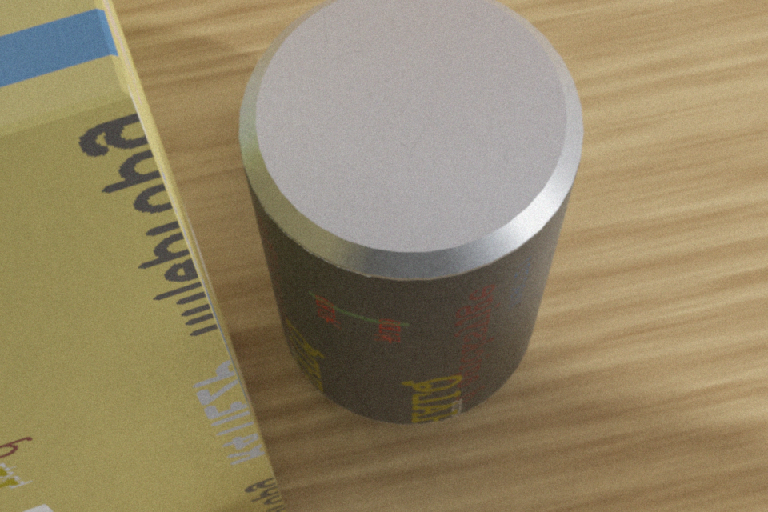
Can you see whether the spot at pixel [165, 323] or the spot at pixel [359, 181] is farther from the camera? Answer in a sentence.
Given the spot at pixel [165, 323] and the spot at pixel [359, 181], the farther one from the lens is the spot at pixel [359, 181].
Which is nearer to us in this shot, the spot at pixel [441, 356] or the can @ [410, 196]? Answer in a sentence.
Of the can @ [410, 196] and the spot at pixel [441, 356], the one nearer the lens is the can @ [410, 196].
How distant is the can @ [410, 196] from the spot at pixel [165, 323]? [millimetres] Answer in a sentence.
The distance from the spot at pixel [165, 323] to the can @ [410, 196] is 71 mm.
